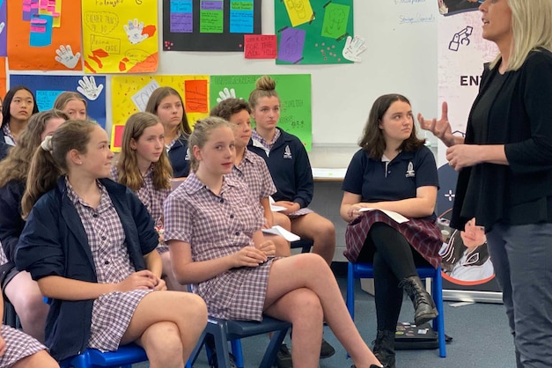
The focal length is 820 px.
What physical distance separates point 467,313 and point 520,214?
229 centimetres

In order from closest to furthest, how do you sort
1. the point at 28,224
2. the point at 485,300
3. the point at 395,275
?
the point at 28,224
the point at 395,275
the point at 485,300

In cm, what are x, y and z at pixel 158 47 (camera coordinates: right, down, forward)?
(-72, -85, 512)

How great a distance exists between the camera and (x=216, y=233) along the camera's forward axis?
2791 mm

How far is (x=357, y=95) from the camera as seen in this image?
195 inches

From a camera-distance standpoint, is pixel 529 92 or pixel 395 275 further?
pixel 395 275

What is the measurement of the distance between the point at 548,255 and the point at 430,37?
2964mm

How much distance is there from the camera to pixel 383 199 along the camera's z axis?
3676 millimetres

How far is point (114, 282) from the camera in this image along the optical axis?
2497 mm

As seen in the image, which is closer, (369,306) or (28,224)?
(28,224)

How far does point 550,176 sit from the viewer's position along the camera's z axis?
2081 mm

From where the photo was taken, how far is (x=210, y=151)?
283 centimetres

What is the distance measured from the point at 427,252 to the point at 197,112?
210 cm

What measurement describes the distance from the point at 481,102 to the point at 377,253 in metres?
1.37

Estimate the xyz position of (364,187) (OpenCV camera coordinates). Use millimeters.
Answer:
(402, 14, 3721)

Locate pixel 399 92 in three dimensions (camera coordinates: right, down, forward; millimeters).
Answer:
(730, -545, 4882)

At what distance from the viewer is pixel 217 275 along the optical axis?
8.94ft

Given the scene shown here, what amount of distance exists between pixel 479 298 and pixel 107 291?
2.57m

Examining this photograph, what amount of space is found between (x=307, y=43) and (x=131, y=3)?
1122 mm

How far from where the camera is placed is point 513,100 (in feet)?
6.83

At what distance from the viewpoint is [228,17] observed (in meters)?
5.01

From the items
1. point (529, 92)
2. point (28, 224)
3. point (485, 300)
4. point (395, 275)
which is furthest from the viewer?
point (485, 300)

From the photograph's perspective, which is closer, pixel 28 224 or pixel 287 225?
pixel 28 224
